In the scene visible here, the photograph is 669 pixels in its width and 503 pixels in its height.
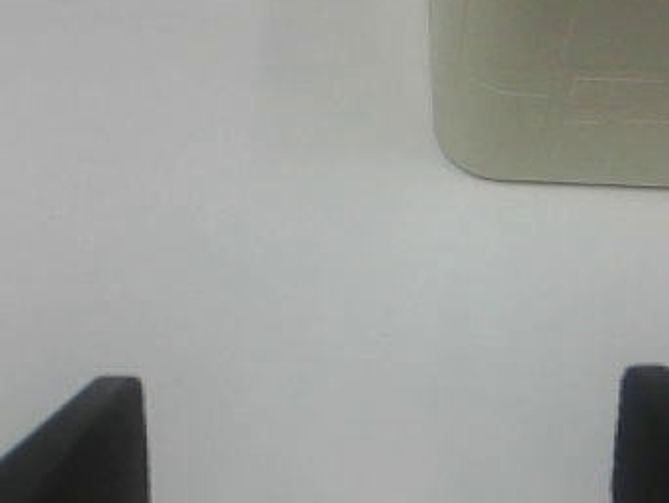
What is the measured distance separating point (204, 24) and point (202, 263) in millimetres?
154

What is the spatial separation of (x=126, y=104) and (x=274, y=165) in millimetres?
82

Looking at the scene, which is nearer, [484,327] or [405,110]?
[484,327]

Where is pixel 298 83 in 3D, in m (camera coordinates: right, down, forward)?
(-0.018, -0.086, 0.494)

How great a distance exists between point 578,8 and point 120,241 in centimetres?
21.7

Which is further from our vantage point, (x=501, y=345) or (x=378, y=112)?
(x=378, y=112)

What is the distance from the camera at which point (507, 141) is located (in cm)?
42.9

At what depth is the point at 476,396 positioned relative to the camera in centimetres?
39.4

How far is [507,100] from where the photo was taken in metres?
0.41

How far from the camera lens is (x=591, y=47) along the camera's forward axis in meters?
0.37

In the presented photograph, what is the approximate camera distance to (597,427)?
1.273 ft

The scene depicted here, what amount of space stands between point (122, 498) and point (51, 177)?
1.194 feet

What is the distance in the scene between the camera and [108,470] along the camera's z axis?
0.10 m

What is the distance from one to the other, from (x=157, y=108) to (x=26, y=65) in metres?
0.07

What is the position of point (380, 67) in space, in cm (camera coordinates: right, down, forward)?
(2.4, -9.6, 50.2)

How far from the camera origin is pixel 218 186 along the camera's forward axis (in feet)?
1.49

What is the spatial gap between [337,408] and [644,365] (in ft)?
0.42

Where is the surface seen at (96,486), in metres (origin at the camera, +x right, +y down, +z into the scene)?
(-0.024, 0.023, 0.101)

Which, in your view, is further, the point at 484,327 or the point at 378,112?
the point at 378,112

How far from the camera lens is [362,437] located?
1.257 ft

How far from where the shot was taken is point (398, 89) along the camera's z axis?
19.42 inches
